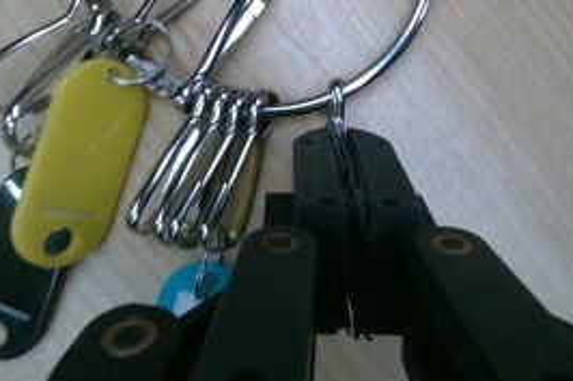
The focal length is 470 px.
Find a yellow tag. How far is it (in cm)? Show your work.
Pixel: (98, 110)
Endpoints: (47, 266), (113, 61)
Span in the image = √((113 − 47)² + (266 − 61)²) = 215 px
Real span ≈ 4.8 cm
Distance from the camera = focal length × real span ÷ span in the image = 470 × 4.8 ÷ 215 = 10.5 cm
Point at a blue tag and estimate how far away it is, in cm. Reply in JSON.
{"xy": [177, 298], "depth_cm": 10.9}
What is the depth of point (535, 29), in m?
0.12
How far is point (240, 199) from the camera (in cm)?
11.2
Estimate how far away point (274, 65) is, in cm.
11.5
